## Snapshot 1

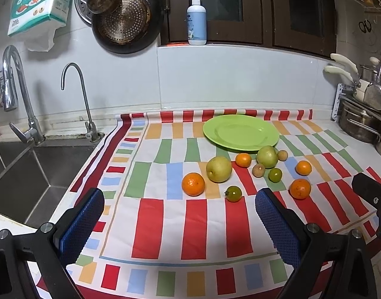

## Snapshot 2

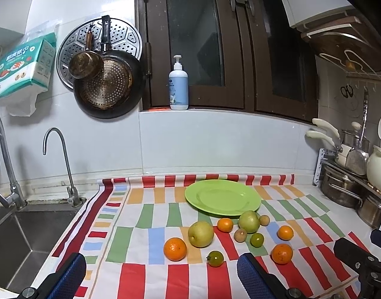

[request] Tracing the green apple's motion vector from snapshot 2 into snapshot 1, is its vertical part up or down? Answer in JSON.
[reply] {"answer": "up"}
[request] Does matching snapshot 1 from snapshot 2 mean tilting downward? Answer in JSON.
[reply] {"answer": "yes"}
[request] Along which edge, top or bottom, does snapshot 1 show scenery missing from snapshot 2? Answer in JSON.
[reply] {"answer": "bottom"}
